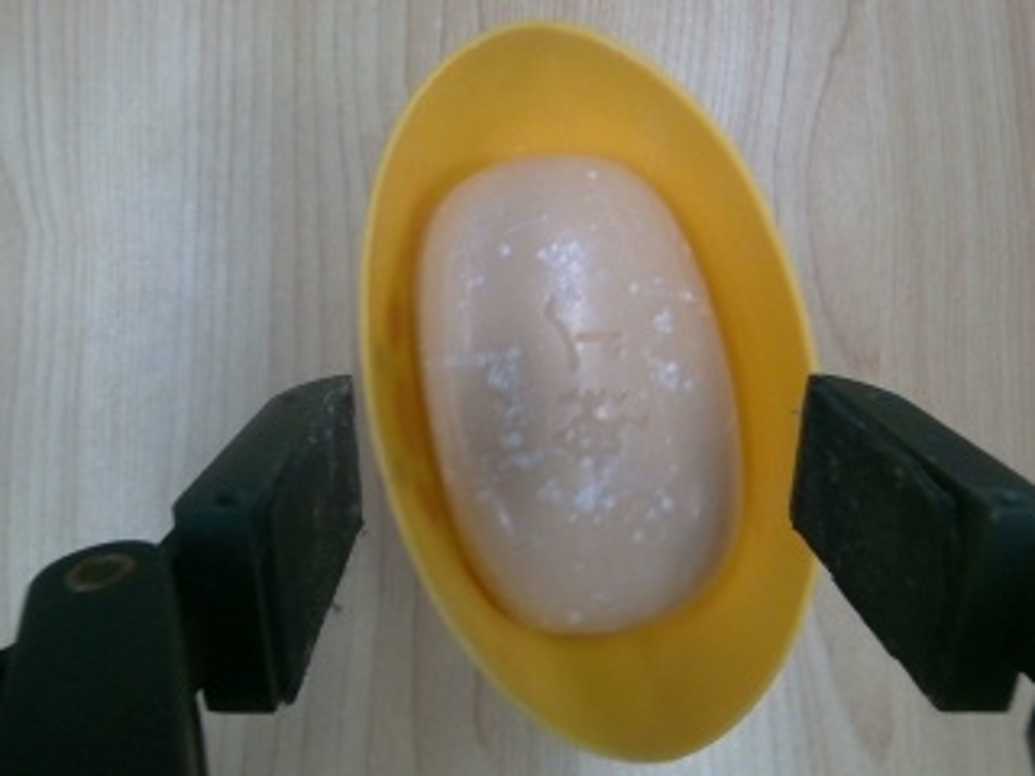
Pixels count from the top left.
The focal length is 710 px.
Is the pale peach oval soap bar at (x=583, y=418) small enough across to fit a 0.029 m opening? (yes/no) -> no
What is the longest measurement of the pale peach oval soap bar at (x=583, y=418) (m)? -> about 0.087 m
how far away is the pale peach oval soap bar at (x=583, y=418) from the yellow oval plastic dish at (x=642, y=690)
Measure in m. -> about 0.049 m
